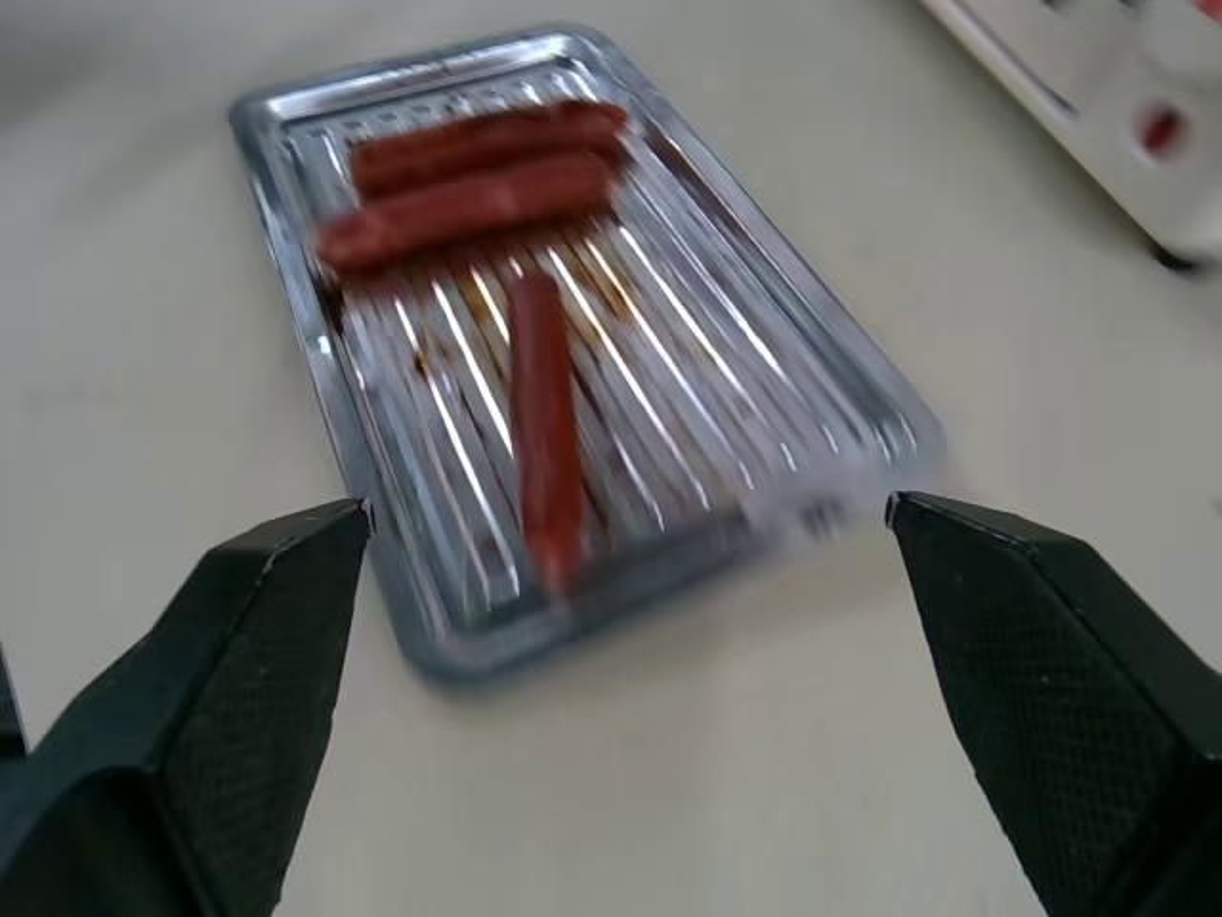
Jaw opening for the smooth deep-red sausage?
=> About 1.6 centimetres
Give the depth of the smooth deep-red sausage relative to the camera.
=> About 19.9 centimetres
